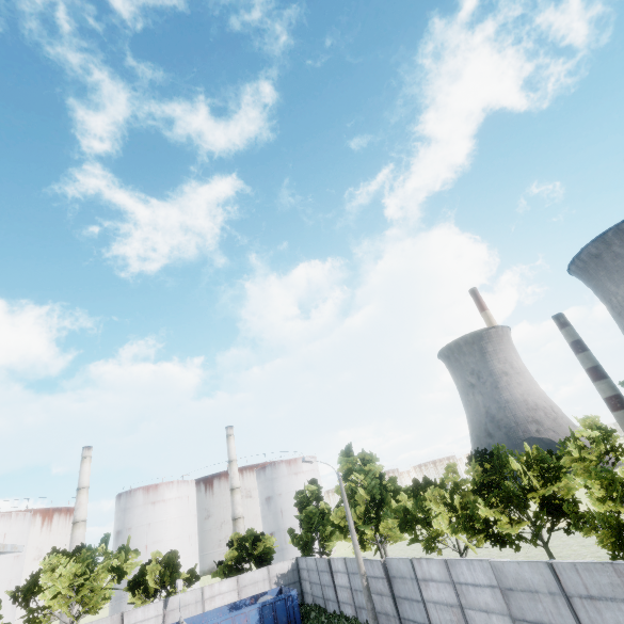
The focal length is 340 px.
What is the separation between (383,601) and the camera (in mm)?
20400

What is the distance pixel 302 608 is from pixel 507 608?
24.4 m

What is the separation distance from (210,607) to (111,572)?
31.9 feet

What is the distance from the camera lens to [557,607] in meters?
11.4

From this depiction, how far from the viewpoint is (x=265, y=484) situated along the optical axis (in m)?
66.8

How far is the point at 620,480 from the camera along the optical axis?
13989mm

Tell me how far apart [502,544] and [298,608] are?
16.9 m

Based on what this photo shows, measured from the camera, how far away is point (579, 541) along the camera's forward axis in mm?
28471

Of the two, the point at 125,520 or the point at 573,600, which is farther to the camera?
the point at 125,520

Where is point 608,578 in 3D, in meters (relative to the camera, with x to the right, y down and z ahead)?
(8.86, 7.98, 10.02)

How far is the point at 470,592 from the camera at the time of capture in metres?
14.7

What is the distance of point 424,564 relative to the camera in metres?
17.4

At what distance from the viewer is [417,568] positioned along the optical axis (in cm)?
1783

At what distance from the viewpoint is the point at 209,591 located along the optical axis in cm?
3014

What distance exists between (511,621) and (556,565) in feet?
12.4

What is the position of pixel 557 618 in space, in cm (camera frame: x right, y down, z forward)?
(832, 1039, 1139)

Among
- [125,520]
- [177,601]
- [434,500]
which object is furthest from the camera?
[125,520]

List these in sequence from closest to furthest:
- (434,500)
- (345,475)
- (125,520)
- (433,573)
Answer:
(433,573) → (434,500) → (345,475) → (125,520)

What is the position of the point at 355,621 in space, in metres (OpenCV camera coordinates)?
(2.95, 20.74, 22.71)

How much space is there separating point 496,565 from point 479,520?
19.4 feet

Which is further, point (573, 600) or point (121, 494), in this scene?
point (121, 494)

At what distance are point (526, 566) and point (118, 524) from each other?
63.8m

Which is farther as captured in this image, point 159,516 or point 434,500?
point 159,516
